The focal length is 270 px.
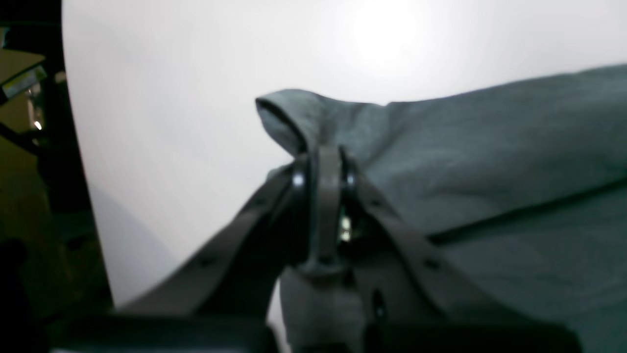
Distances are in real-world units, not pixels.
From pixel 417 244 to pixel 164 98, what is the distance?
0.235 metres

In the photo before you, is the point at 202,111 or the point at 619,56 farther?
the point at 202,111

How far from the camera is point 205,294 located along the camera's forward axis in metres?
0.054

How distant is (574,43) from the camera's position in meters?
0.135

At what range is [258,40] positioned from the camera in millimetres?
192

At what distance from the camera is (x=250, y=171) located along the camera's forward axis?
0.670 feet

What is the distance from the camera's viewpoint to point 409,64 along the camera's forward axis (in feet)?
0.529

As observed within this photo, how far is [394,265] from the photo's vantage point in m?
0.071

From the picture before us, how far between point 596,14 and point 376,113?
119mm

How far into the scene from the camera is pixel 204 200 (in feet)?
0.722

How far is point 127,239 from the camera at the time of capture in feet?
0.813

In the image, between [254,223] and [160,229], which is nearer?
[254,223]

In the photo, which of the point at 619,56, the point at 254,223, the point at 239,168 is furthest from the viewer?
the point at 239,168

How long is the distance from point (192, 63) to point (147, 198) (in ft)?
0.409

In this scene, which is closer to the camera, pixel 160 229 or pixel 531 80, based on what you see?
pixel 531 80

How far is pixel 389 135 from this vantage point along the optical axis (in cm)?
15.7

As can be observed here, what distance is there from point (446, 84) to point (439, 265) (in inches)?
5.01

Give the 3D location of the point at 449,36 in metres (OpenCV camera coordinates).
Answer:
(0.076, -0.084, 0.154)

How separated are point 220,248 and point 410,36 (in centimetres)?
16.2

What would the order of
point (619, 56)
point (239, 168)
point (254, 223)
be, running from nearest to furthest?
point (254, 223)
point (619, 56)
point (239, 168)

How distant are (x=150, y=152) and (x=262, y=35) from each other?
14.0 centimetres

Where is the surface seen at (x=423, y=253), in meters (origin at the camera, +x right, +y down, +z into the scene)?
(0.026, 0.019, 0.067)

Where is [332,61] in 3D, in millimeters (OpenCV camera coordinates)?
(9, -78, 176)
